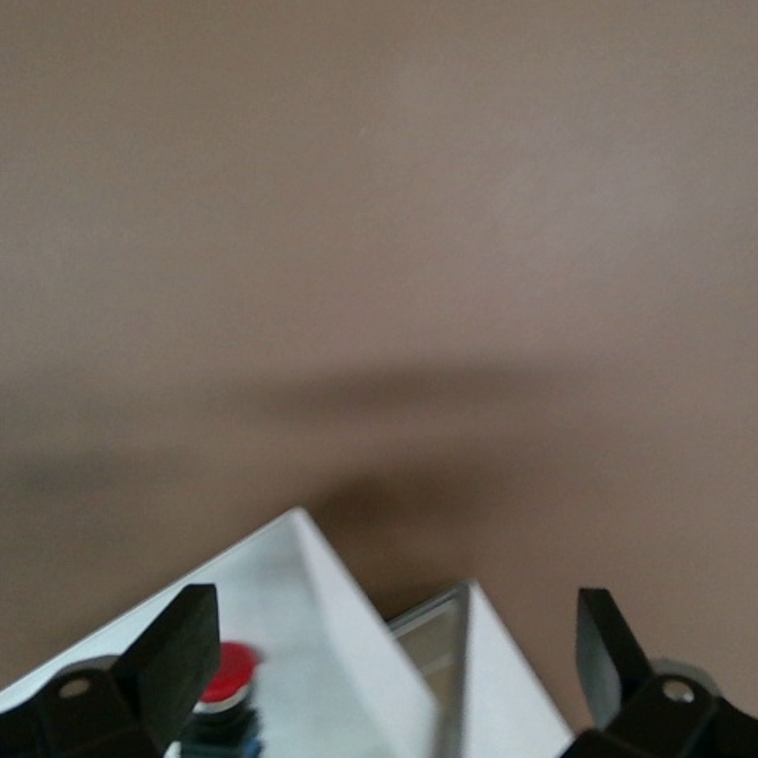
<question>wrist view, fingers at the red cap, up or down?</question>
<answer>down</answer>
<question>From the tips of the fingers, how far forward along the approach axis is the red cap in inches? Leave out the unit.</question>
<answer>5.9</answer>
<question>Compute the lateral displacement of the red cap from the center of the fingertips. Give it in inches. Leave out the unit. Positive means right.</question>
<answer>-3.8</answer>
